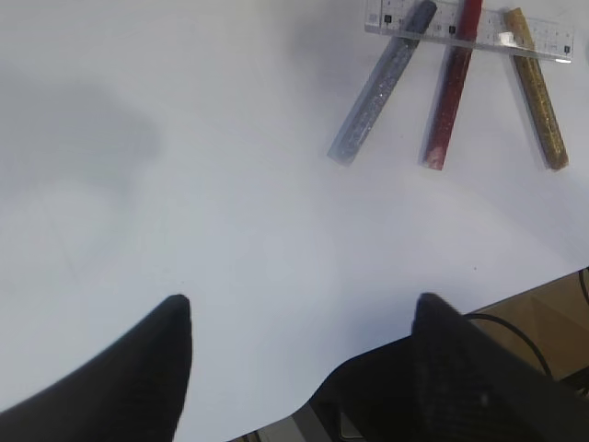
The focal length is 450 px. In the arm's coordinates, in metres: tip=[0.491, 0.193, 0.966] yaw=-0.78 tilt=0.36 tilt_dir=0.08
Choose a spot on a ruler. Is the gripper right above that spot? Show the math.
Ruler: at (553, 37)
Spot straight below the gripper: (231, 224)
Gap right in the image ≈ 0.247 m
Gap up in the image ≈ 0.140 m
Image right, in the arm's axes = (cos(yaw), sin(yaw)) = (cos(-0.78), sin(-0.78)) = (0.711, -0.703)
Image up, in the arm's axes = (-sin(yaw), cos(yaw)) = (0.703, 0.711)
Move = gap right × image right + gap up × image up = 0.247 × (0.711, -0.703) + 0.140 × (0.703, 0.711) = (0.274, -0.074) m
Goal = tip + move = (0.491, 0.193) + (0.274, -0.074) = (0.765, 0.119) m
Distance to move = √(0.274² + (-0.074)²) = 0.284 m
Lined up (within 0.02 m)? 0.284 ≥ 0.02, so no
